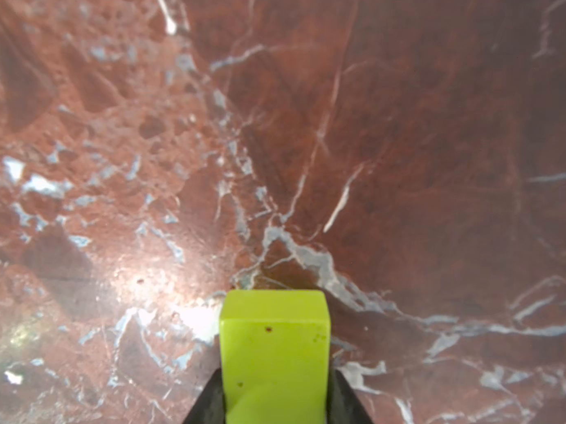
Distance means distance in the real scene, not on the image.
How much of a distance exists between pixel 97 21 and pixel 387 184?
0.084 m

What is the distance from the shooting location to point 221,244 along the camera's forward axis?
0.082m

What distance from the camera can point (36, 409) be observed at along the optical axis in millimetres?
99

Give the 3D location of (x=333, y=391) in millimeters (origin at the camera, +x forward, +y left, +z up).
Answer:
(81, -15, -50)

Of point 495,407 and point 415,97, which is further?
point 495,407

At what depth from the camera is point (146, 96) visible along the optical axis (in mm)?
73

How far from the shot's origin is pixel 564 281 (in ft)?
0.280

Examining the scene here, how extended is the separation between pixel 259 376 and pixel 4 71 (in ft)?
0.336

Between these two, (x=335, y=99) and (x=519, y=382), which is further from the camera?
(x=519, y=382)

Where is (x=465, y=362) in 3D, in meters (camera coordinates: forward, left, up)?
(0.093, -0.061, -0.047)

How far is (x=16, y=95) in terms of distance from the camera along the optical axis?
7.3 cm

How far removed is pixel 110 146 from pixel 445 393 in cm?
13.1

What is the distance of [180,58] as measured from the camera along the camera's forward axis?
0.232 feet

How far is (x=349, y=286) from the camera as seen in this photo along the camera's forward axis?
8.6 centimetres

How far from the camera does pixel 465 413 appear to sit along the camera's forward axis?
9.8cm

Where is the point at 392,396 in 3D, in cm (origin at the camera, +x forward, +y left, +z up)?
(9.6, -3.8, -6.1)

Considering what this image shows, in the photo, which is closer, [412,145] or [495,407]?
[412,145]

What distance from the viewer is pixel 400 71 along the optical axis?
0.235ft

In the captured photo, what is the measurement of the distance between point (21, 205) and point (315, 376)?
0.323 feet

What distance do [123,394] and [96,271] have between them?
4.5 centimetres

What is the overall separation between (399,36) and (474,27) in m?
0.018
